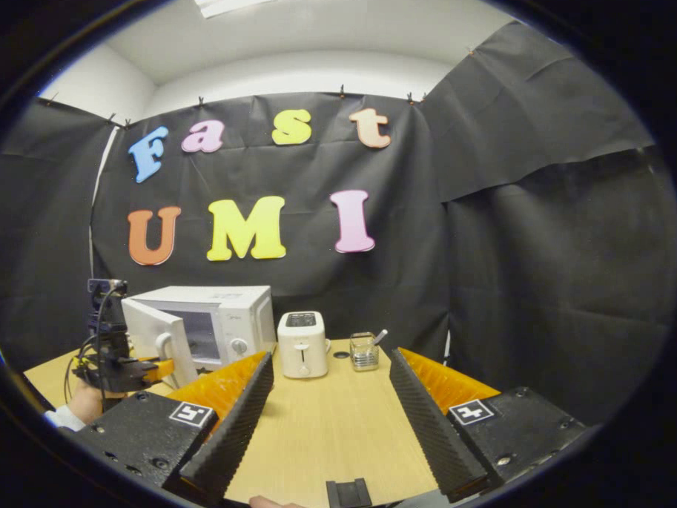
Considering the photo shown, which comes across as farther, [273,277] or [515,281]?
[273,277]

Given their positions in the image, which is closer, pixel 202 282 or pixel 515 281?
pixel 515 281

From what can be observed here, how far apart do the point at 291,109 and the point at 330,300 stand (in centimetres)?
112.7

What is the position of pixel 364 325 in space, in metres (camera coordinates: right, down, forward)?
(0.119, 0.359, 1.024)

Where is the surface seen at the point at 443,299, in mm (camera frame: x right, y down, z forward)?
(484, 231, 1013)

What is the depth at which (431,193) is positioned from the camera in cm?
104.4

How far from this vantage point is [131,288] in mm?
884

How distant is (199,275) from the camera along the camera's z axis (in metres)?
0.957

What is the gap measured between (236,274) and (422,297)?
834 millimetres

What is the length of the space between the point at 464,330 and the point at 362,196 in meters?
0.793

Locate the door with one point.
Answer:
[149,342]

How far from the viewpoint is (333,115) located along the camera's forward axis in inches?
41.97

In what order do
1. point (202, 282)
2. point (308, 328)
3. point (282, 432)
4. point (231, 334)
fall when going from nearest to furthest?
point (282, 432) < point (231, 334) < point (308, 328) < point (202, 282)

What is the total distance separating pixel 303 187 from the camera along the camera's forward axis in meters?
1.035

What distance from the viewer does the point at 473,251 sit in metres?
0.840

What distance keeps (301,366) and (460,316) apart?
70.0cm

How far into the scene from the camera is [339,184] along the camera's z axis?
1.046 metres

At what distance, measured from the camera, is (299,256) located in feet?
3.325

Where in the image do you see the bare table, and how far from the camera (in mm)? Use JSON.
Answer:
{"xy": [326, 426], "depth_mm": 368}
